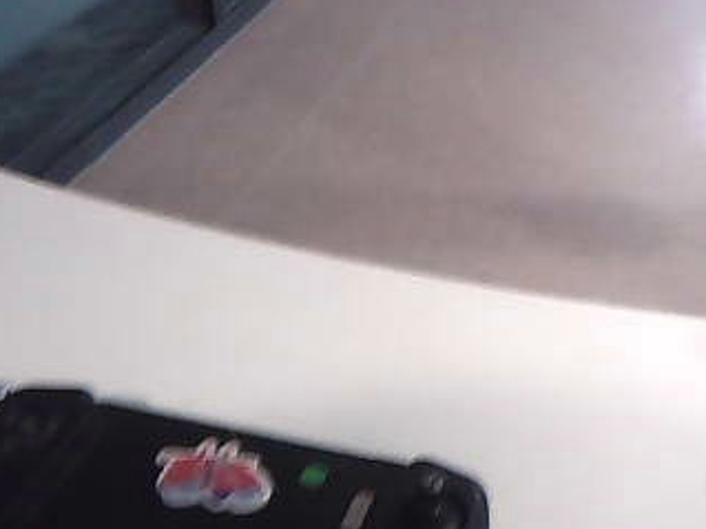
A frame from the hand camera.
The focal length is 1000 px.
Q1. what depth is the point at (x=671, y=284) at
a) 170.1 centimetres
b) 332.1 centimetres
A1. a

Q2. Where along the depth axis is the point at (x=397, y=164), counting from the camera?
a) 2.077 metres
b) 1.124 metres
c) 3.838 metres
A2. a

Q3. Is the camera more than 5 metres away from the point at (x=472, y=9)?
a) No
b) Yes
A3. a

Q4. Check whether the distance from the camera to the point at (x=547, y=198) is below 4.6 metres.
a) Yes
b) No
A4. a

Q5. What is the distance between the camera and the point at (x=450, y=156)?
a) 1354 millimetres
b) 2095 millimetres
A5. b

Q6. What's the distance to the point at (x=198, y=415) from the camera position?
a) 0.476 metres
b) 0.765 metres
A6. a

